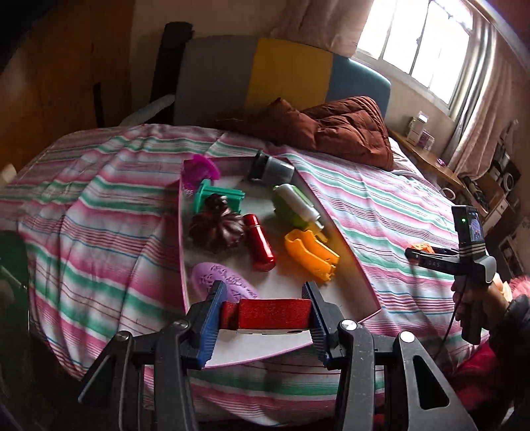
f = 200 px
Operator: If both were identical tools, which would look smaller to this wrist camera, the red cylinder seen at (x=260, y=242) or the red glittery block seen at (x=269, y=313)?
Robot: the red cylinder
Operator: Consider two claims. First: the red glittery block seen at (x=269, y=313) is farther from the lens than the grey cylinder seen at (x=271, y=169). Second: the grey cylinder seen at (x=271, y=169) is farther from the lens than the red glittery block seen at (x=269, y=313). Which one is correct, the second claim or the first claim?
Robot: the second claim
